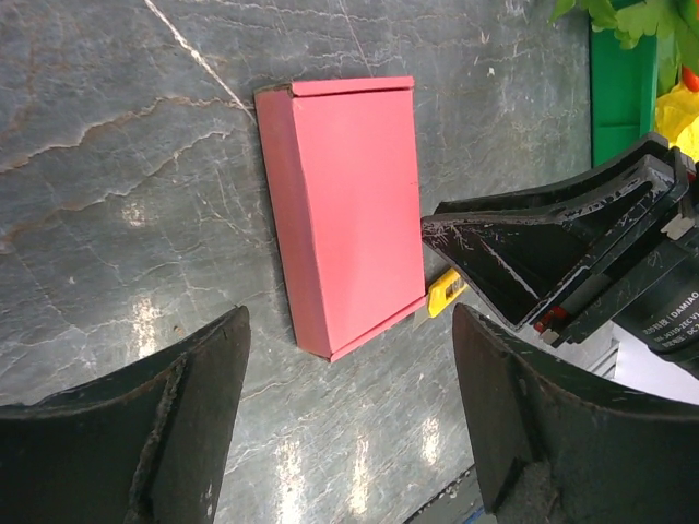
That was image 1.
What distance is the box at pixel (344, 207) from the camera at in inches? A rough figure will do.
Approx. 8 inches.
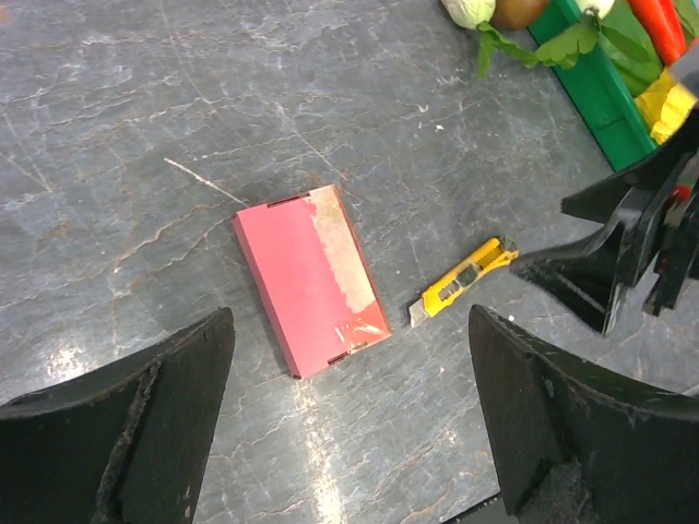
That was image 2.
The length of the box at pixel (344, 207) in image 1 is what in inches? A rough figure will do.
Approx. 5 inches.
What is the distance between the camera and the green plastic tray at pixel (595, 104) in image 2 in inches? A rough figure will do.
Approx. 20 inches.
